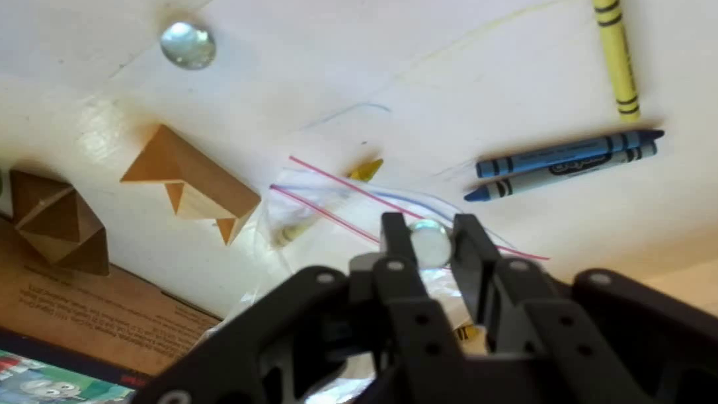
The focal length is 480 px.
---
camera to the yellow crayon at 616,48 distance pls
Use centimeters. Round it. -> Roughly 19 centimeters from the viewpoint.
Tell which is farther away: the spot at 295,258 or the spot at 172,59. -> The spot at 295,258 is further away.
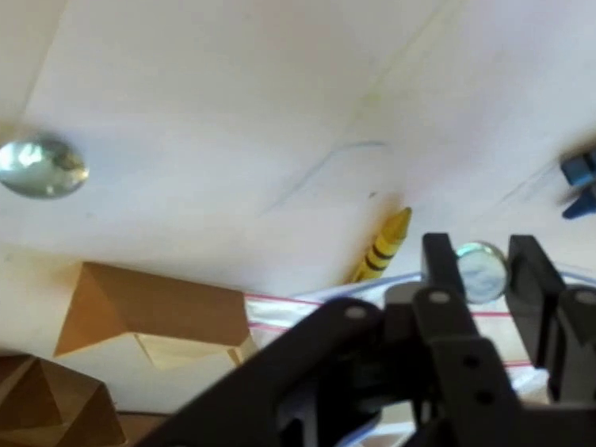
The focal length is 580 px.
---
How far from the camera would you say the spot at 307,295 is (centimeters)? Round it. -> 21 centimeters, roughly.
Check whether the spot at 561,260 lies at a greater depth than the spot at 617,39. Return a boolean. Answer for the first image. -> true
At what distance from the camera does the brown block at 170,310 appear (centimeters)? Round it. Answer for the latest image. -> The camera is 18 centimeters from the brown block at 170,310.
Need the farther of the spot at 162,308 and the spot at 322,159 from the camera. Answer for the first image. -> My answer is the spot at 162,308.
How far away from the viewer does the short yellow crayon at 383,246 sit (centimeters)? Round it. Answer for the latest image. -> Its depth is about 18 centimeters.
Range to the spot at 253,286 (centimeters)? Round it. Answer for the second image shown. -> Depth: 20 centimeters.
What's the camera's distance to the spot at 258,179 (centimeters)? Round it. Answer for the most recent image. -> About 16 centimeters.
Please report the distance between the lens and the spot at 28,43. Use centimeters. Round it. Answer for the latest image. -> The depth is 12 centimeters.
